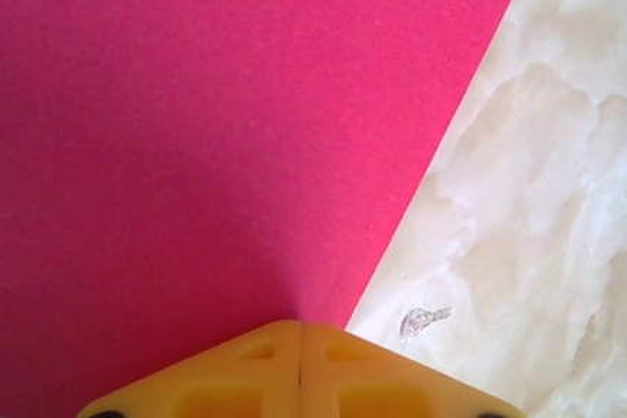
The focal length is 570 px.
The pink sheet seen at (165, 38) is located 56 millimetres from the end effector's fingertips.
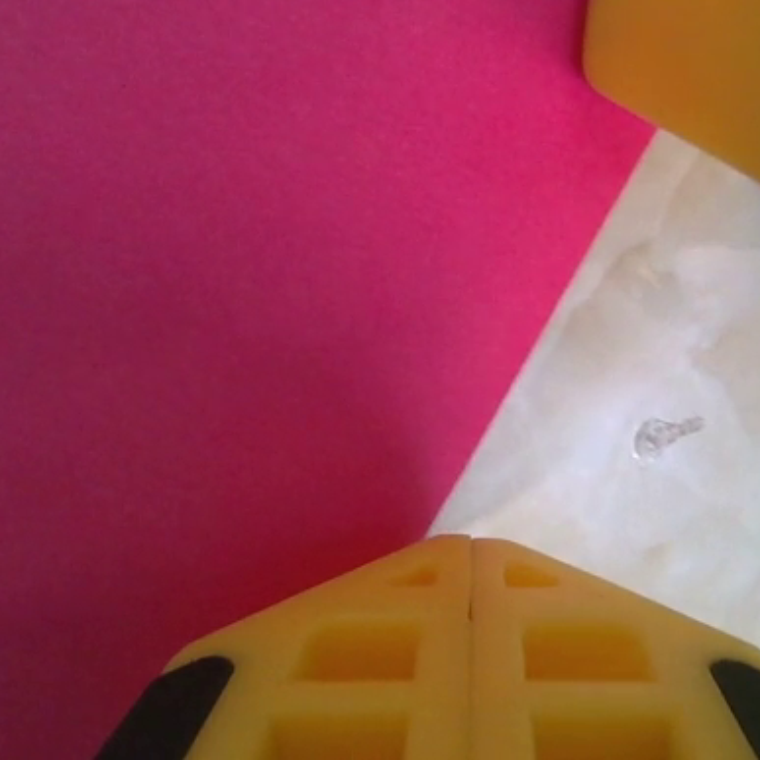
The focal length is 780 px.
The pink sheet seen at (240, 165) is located 55 millimetres from the end effector's fingertips.
